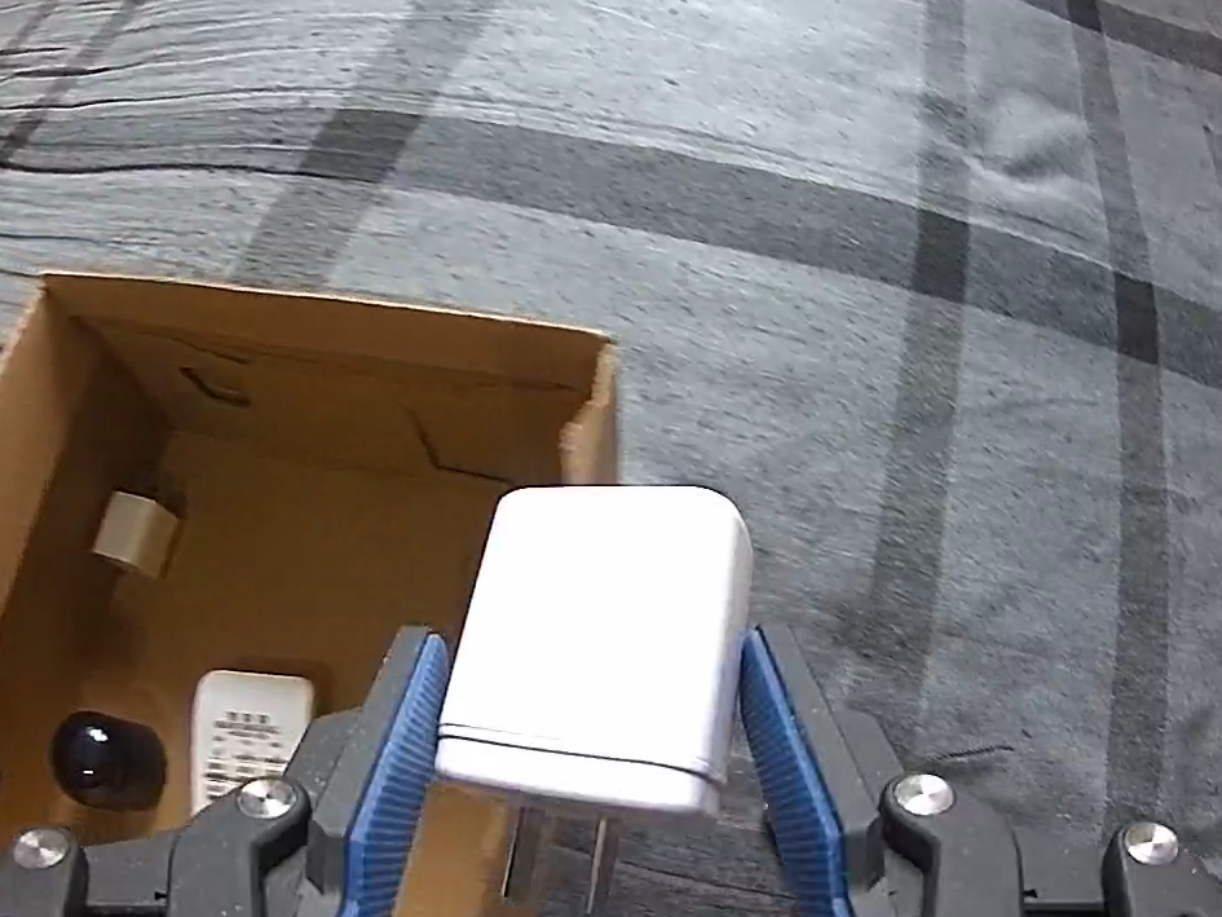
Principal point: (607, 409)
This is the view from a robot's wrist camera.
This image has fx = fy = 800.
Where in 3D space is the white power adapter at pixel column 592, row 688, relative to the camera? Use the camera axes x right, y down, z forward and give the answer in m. [-0.001, 0.035, 0.108]
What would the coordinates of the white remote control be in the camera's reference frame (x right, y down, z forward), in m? [-0.125, 0.100, 0.253]
